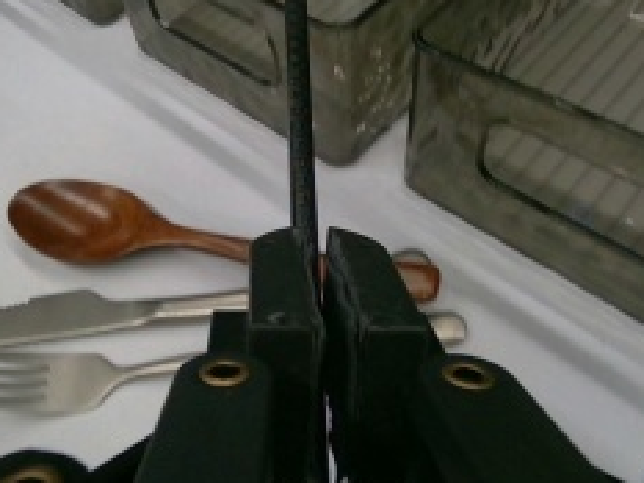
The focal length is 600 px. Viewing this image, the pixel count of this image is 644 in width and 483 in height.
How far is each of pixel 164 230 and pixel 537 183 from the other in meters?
0.16

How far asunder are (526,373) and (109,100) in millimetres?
235

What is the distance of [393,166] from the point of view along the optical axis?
0.887 feet

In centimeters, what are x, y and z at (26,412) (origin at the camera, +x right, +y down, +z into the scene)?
(-11.0, 6.4, 21.3)

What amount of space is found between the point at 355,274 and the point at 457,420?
2.8 cm

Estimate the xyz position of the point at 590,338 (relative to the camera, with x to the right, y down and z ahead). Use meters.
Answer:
(0.093, 0.034, 0.224)

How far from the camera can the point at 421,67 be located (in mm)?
209

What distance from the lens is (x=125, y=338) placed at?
0.750ft

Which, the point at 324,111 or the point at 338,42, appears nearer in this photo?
the point at 338,42

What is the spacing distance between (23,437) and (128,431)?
1.56 inches

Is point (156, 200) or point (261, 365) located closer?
point (261, 365)

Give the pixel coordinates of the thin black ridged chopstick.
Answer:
(297,67)

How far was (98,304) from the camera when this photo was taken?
234 mm

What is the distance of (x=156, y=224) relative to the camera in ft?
0.80

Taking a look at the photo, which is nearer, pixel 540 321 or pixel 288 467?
pixel 288 467

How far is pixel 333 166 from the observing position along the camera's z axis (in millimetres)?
272

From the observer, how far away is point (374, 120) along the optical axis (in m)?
0.27

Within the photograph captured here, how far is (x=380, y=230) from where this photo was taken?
0.25m
